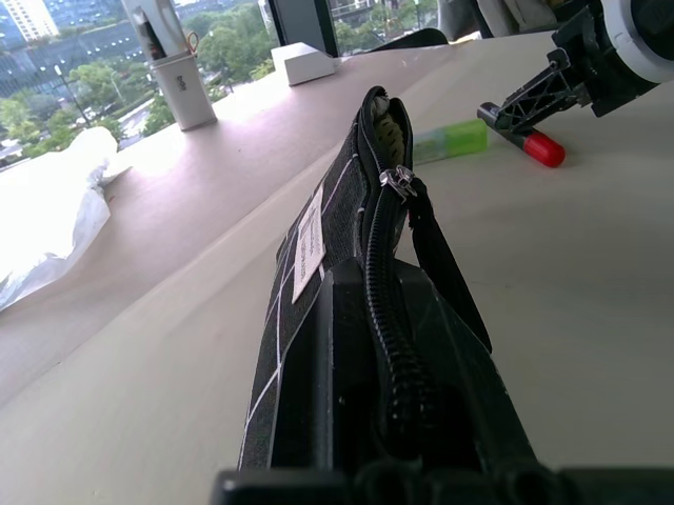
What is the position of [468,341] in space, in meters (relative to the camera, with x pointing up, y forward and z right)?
(-0.014, 0.067, 0.022)

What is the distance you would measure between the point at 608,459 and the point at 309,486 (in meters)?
0.131

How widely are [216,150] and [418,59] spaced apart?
341 millimetres

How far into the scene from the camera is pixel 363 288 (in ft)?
0.242

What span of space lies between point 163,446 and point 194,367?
0.042 meters

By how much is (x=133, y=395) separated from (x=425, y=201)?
0.175 meters

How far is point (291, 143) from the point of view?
0.443 meters

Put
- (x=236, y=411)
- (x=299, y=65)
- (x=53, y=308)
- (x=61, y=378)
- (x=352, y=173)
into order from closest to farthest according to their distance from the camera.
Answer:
1. (x=352, y=173)
2. (x=236, y=411)
3. (x=61, y=378)
4. (x=53, y=308)
5. (x=299, y=65)

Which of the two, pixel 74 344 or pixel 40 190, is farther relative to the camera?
pixel 40 190

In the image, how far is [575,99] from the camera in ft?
0.872

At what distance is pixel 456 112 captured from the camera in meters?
0.400

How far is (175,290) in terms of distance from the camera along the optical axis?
26.7 cm

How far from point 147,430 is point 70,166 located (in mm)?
373

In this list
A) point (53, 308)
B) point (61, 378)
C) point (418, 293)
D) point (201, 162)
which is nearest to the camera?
point (418, 293)

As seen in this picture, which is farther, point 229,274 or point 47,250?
point 47,250

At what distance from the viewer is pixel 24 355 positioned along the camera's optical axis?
9.89 inches

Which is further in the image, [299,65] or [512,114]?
[299,65]

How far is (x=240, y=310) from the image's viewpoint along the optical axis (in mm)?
234

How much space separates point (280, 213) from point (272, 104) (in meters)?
0.353

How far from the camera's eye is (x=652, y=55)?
215mm

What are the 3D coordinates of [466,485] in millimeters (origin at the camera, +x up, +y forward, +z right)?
(-28, 50, 16)

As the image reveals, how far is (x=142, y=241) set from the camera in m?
0.339

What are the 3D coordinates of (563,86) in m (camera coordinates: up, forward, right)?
(0.109, 0.262, 0.148)
